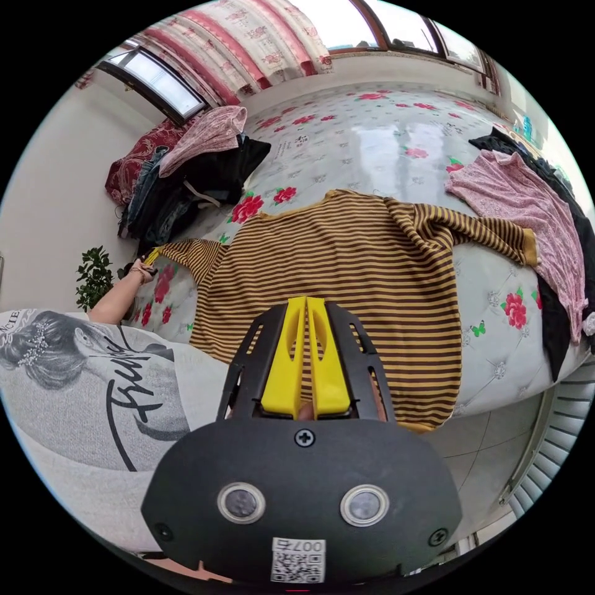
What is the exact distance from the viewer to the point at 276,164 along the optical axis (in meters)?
0.72

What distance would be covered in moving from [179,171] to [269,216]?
0.50m

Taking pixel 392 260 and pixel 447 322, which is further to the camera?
pixel 392 260

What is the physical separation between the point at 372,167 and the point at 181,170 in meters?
0.79

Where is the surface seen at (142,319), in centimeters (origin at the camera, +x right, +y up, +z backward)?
(-99.6, -10.8, -86.8)

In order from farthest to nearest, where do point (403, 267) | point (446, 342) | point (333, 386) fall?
point (403, 267)
point (446, 342)
point (333, 386)

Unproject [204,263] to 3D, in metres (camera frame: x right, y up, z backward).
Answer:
(-0.373, 0.160, -0.641)

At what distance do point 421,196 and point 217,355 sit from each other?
0.79 metres

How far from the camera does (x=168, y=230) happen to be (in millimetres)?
840

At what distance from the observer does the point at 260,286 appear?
50.7 cm

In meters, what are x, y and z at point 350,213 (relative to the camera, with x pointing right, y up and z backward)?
(0.160, 0.261, -0.456)

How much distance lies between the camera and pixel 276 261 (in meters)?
0.51

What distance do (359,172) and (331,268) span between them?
413 millimetres

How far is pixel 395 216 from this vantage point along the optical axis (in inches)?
14.19

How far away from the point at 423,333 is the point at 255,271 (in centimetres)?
48.0

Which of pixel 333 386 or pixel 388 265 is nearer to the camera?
pixel 333 386

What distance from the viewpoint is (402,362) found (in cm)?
30.8

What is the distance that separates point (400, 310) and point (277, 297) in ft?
1.02

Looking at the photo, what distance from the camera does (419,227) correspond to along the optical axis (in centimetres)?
33.9

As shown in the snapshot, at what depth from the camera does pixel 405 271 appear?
14.00 inches

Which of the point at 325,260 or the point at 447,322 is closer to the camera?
the point at 447,322

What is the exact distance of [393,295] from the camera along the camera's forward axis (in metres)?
0.35

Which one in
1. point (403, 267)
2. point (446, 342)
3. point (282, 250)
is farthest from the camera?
point (282, 250)
